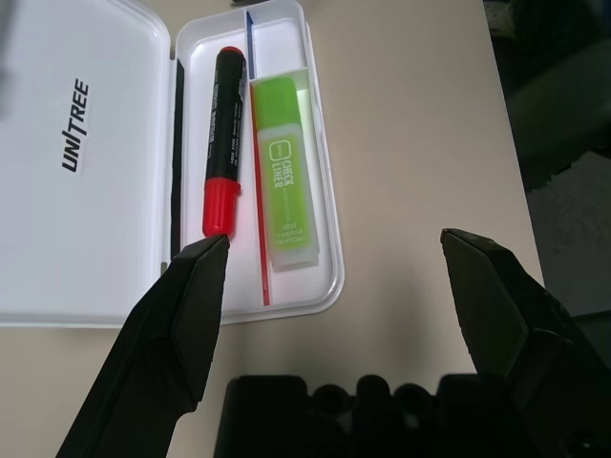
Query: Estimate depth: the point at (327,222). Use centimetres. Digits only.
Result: 19.4
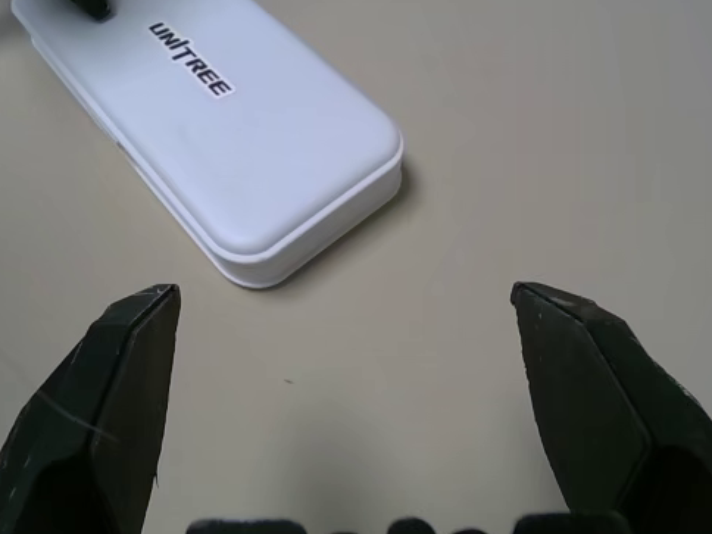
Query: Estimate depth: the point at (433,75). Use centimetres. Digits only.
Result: 27.0
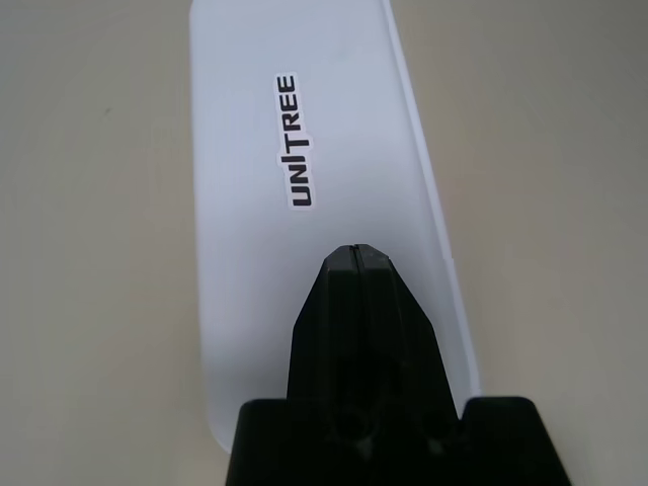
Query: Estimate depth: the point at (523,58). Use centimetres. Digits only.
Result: 15.2
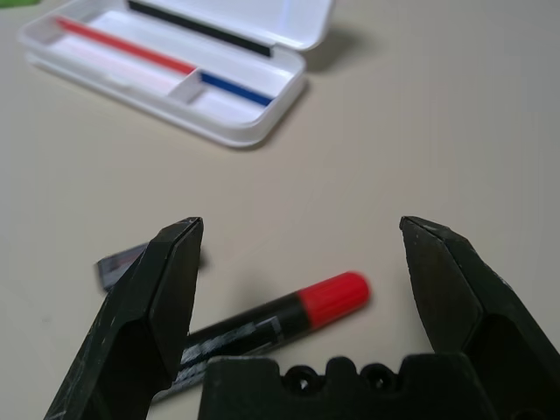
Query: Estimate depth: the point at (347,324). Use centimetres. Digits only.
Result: 15.5
